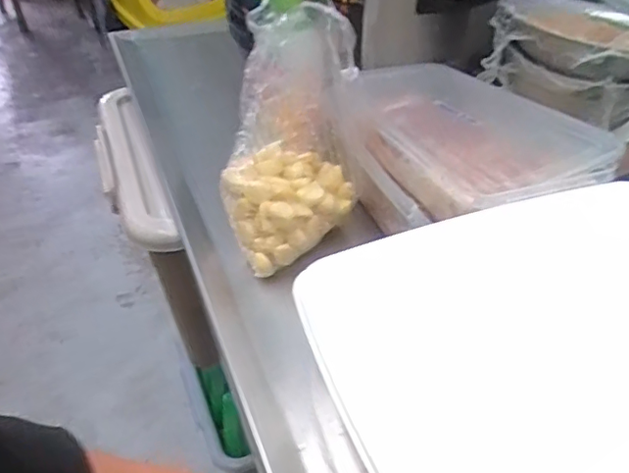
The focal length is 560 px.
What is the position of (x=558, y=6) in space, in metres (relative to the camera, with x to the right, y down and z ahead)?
(0.275, -0.259, 0.623)

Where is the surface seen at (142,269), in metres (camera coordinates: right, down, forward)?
(-0.524, 0.101, 1.769)

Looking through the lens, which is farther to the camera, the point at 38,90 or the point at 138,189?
the point at 38,90

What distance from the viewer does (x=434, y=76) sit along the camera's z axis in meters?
0.639

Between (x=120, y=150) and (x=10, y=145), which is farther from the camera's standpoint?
(x=10, y=145)

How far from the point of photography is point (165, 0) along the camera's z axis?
6.483 ft

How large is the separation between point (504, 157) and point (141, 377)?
4.180ft

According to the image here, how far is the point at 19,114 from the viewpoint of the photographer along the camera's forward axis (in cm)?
238.9

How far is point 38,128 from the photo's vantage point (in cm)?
233.5

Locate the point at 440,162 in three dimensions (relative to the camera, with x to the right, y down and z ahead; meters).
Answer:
(0.113, -0.066, 0.500)

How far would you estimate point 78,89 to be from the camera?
2.290 m

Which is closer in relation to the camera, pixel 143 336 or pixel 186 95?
pixel 186 95

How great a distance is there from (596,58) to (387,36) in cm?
31.2

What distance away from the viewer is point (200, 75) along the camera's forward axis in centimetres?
95.0

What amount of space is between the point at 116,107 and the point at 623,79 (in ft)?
2.387

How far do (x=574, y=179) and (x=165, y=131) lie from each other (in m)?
0.782

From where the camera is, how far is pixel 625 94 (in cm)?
53.4

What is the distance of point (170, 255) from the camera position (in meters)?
0.694

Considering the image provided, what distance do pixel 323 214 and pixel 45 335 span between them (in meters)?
1.398

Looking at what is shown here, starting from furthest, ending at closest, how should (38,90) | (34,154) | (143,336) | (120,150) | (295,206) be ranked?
(38,90)
(34,154)
(143,336)
(120,150)
(295,206)

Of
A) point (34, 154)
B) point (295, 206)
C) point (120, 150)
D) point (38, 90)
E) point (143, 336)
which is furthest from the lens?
point (38, 90)

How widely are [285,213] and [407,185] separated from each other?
0.376 ft

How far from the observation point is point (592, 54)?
480 mm
